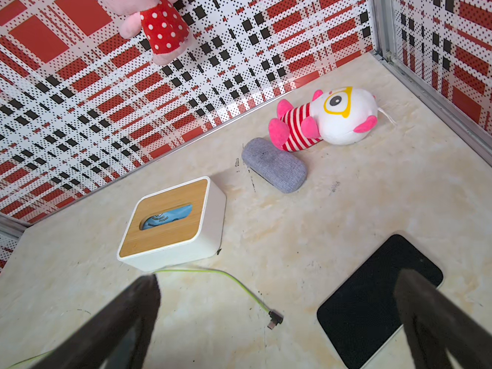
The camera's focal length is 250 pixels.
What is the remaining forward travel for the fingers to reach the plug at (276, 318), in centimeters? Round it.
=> 14
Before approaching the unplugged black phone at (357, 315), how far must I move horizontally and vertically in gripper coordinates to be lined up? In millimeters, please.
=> 96 to the right and 202 down
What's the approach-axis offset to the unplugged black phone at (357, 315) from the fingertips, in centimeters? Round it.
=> 12
